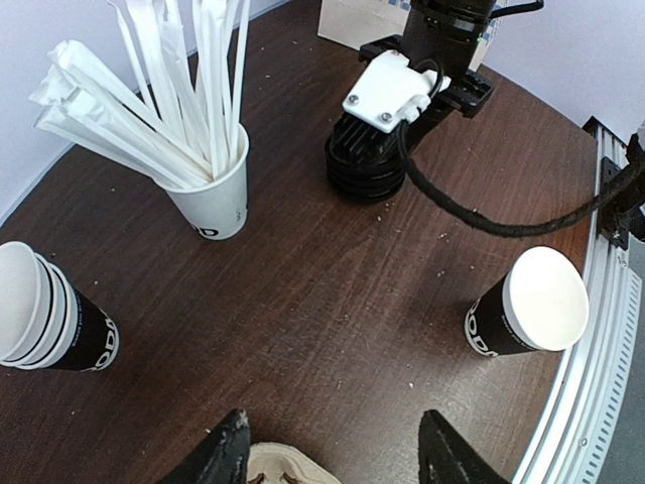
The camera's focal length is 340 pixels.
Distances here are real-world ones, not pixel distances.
| distance the spot at pixel (547, 112) to the spot at pixel (461, 175) | 12 inches |
| the spot at pixel (285, 66) depth value | 19 inches |
| camera depth of the spot at pixel (390, 362) | 12 inches |
| viewer distance to the spot at pixel (338, 404) | 11 inches |
| depth of the spot at pixel (262, 269) | 13 inches |
| the spot at pixel (547, 112) depth from viewpoint | 20 inches |
| range to the spot at pixel (461, 175) | 16 inches |
| distance camera to the spot at pixel (351, 366) | 12 inches |
